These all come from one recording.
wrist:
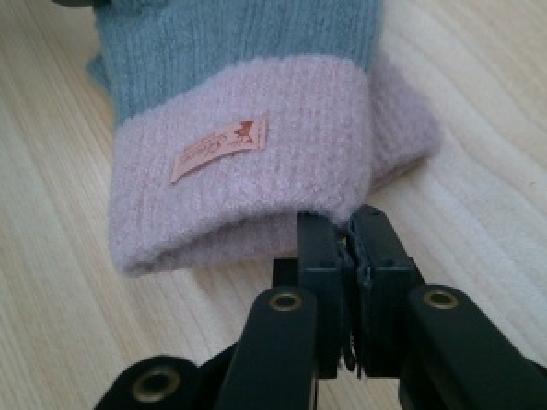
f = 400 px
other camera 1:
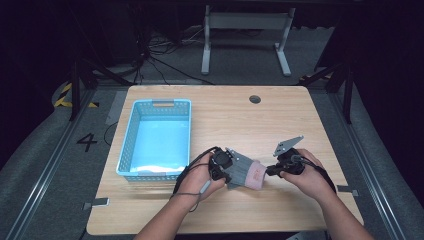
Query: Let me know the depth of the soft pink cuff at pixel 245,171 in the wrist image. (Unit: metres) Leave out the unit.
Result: 0.109
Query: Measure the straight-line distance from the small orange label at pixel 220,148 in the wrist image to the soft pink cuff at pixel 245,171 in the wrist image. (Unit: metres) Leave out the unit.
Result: 0.017
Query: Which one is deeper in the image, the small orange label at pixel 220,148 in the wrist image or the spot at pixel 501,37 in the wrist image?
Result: spot at pixel 501,37 in the wrist image
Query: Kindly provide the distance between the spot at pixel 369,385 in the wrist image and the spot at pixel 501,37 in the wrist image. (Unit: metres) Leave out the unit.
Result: 0.142
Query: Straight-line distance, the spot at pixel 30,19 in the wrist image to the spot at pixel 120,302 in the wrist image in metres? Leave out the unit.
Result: 0.135
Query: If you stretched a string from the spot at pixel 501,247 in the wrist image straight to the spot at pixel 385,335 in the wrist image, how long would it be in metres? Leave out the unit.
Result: 0.083
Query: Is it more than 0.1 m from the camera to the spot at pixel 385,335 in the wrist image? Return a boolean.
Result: false
